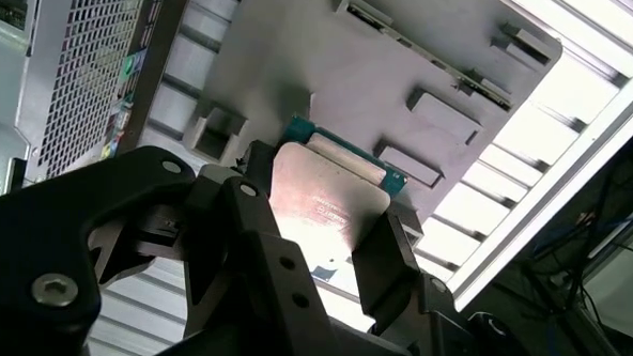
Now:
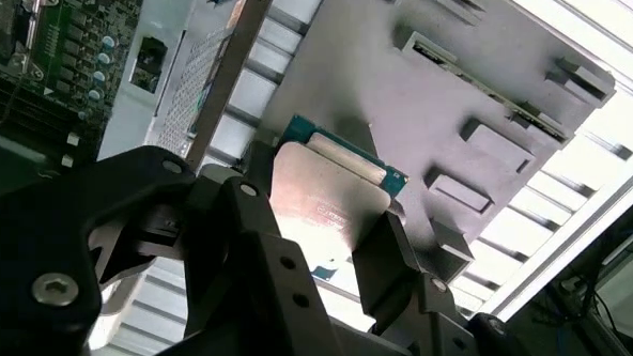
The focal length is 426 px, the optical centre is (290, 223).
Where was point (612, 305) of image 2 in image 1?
[598, 299]
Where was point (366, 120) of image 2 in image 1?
[309, 89]
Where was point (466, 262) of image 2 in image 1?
[416, 238]
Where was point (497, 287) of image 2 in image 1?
[457, 267]
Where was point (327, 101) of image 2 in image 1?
[268, 69]
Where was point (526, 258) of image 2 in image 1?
[484, 237]
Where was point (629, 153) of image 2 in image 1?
[584, 126]
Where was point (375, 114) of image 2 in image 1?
[319, 84]
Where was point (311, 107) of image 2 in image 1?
[252, 76]
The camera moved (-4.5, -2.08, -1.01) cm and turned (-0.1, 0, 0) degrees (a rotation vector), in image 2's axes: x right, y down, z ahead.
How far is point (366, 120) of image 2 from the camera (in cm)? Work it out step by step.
Match in image 1: (309, 89)
Lens distortion: small
With the camera's turn undone = (309, 89) rotated by (0.1, 0, 0) degrees = (309, 88)
Shift in x = 309 - 366 = -57 px
Pixels from centre = 309 - 290 = 19 px
Depth = (focal length * move right - pixels from centre * move ahead) / shift = (426 * (-4.5) - 19 * (-1.01)) / (-57) = (-1917 - (-19.19)) / (-57) = -1897.81 / (-57) = 33.3 cm
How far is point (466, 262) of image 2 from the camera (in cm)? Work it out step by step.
Match in image 1: (416, 238)
Lens distortion: small
With the camera's turn undone = (416, 238) rotated by (0.1, 0, 0) degrees = (416, 237)
Shift in x = 416 - 466 = -50 px
Pixels from centre = 416 - 290 = 126 px
Depth = (focal length * move right - pixels from centre * move ahead) / shift = (426 * (-4.5) - 126 * (-1.01)) / (-50) = (-1917 - (-127.26)) / (-50) = -1789.74 / (-50) = 35.8 cm
